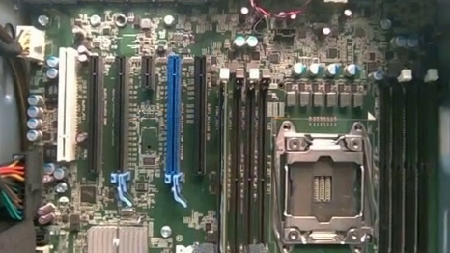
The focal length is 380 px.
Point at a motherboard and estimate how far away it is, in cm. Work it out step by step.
Pixel: (227, 126)
Opposite edges: (44, 152), (435, 149)
Span in pixels = √((435 - 44)² + (152 - 149)²) = 391 px
True span ≈ 30.6 cm
Depth = focal length · true span / span in pixels = 380 · 30.6 / 391 = 29.7 cm
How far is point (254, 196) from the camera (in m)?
0.294
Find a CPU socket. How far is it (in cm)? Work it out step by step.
Pixel: (323, 197)
Opposite edges: (323, 243), (326, 134)
Span in pixels = √((326 - 323)² + (243 - 134)²) = 109 px
True span ≈ 8.4 cm
Depth = focal length · true span / span in pixels = 380 · 8.4 / 109 = 29.3 cm
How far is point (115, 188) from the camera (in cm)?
29.7
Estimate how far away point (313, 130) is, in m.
0.298
